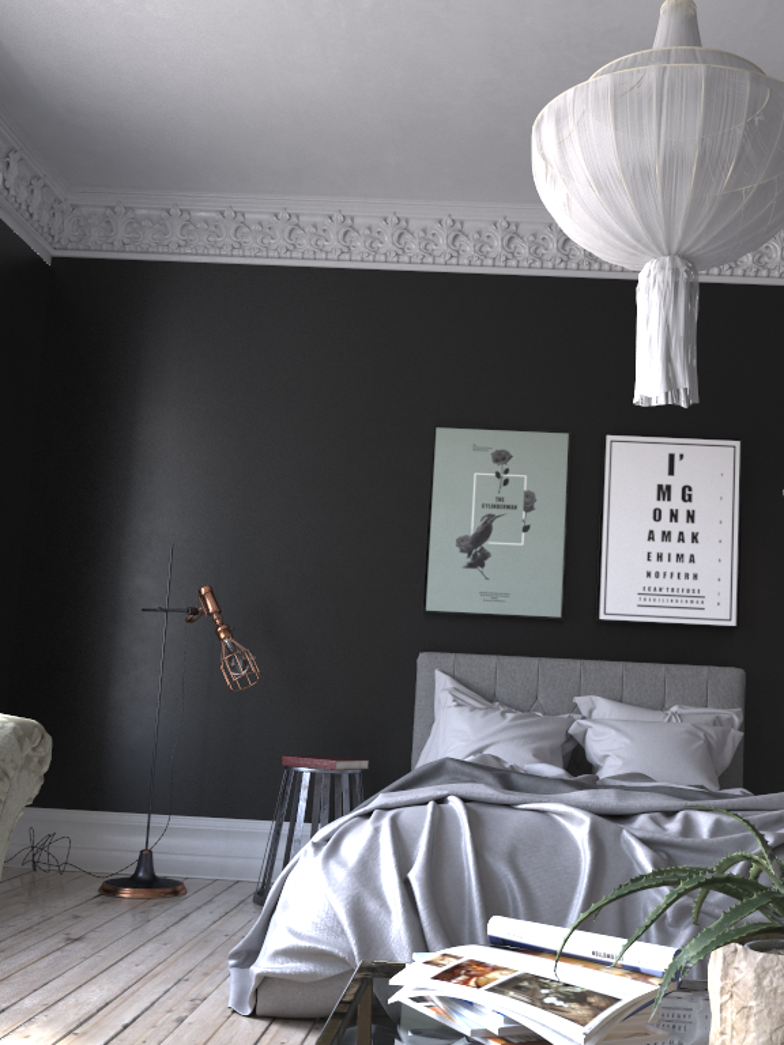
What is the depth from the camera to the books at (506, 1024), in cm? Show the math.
Edge pixels: (421, 1008), (648, 1033)
Physical size across the line of sight ~ 33.6 cm
Size in the image = sqrt((648 - 421)**2 + (1033 - 1008)**2) = 228 px
Focal length ~ 1210 px
Depth = focal length * physical size / size in the image = 1210 * 33.6 / 228 = 178.3 cm
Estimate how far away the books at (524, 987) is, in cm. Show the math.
Edge pixels: (412, 963), (630, 1014)
Physical size across the line of sight ~ 33.2 cm
Size in the image = sqrt((630 - 412)**2 + (1014 - 963)**2) = 224 px
Depth = focal length * physical size / size in the image = 1210 * 33.2 / 224 = 179.3 cm
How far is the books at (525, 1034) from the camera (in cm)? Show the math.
Edge pixels: (425, 1014), (665, 1033)
Physical size across the line of sight ~ 35.1 cm
Size in the image = sqrt((665 - 425)**2 + (1033 - 1014)**2) = 241 px
Depth = focal length * physical size / size in the image = 1210 * 35.1 / 241 = 176.2 cm
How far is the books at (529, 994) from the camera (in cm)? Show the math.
Edge pixels: (410, 966), (611, 1013)
Physical size across the line of sight ~ 30.4 cm
Size in the image = sqrt((611 - 410)**2 + (1013 - 966)**2) = 206 px
Depth = focal length * physical size / size in the image = 1210 * 30.4 / 206 = 178.6 cm
